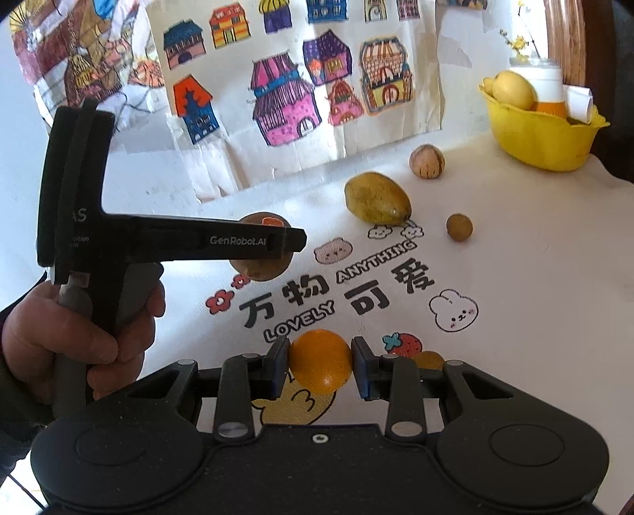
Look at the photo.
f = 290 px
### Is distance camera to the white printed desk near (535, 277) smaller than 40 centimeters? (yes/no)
Yes

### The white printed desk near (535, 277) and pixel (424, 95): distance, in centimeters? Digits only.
29

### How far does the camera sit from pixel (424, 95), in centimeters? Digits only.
35

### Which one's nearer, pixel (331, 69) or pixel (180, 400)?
pixel (180, 400)

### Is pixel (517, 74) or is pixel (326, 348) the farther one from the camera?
pixel (517, 74)

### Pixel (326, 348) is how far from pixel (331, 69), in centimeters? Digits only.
32

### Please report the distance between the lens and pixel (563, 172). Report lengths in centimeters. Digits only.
31

